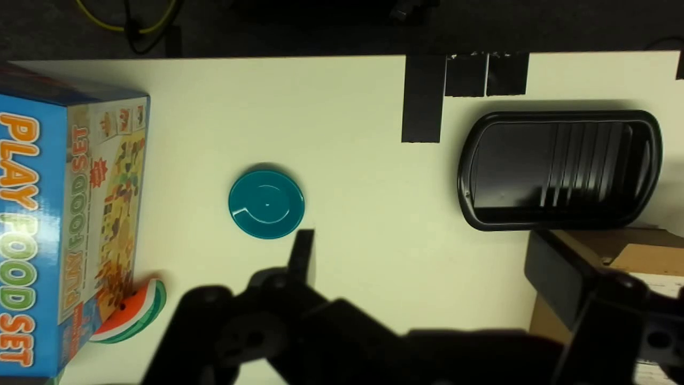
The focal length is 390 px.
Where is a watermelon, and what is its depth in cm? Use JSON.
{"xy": [138, 318], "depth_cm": 52.2}
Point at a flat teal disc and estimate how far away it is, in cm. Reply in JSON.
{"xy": [266, 205], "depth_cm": 51.9}
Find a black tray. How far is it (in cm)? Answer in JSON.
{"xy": [513, 166], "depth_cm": 51.2}
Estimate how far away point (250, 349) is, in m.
0.115
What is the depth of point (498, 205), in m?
0.527
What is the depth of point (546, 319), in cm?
55.3
